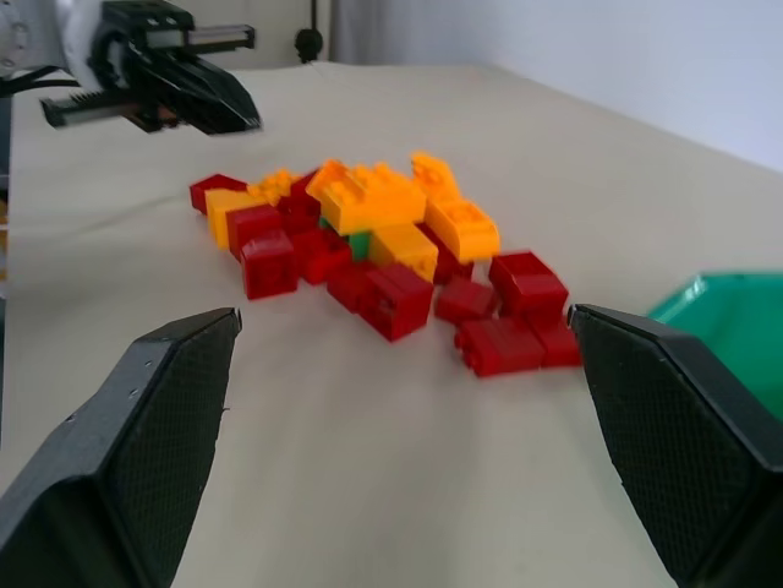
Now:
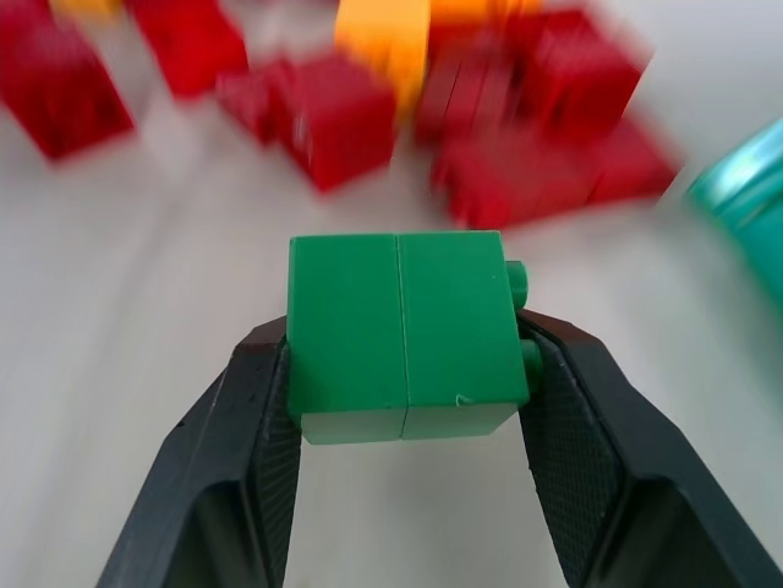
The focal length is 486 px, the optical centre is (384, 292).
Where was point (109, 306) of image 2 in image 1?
[270, 390]
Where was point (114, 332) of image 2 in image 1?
[274, 403]
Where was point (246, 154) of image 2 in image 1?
[344, 318]
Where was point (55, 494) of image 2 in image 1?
[248, 480]
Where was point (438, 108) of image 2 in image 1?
[459, 305]
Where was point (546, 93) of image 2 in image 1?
[519, 303]
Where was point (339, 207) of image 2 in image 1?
[399, 353]
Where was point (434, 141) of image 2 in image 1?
[455, 323]
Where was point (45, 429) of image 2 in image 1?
[240, 448]
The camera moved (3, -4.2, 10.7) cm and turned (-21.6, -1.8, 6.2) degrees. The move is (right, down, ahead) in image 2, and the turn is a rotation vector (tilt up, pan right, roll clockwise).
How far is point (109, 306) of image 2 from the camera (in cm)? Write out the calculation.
Same point in image 1: (270, 390)
Lens distortion: small
With the camera's turn undone = (270, 390) rotated by (21.6, 1.8, -6.2) degrees = (288, 216)
Disparity in x = 288 - 109 = 179 px
Pixels from centre = 288 - 384 = -96 px
Depth = (focal length * move right - pixels from centre * move ahead) / disparity = (486 * 3 - (-96) * 10.7) / 179 = (1458 - (-1027.2)) / 179 = 2485.2 / 179 = 13.9 cm
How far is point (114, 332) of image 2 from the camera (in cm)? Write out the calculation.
Same point in image 1: (274, 403)
Lens distortion: small
With the camera's turn undone = (274, 403) rotated by (21.6, 1.8, -6.2) degrees = (294, 228)
Disparity in x = 294 - 114 = 180 px
Pixels from centre = 294 - 384 = -90 px
Depth = (focal length * move right - pixels from centre * move ahead) / disparity = (486 * 3 - (-90) * 10.7) / 180 = (1458 - (-963)) / 180 = 2421 / 180 = 13.4 cm
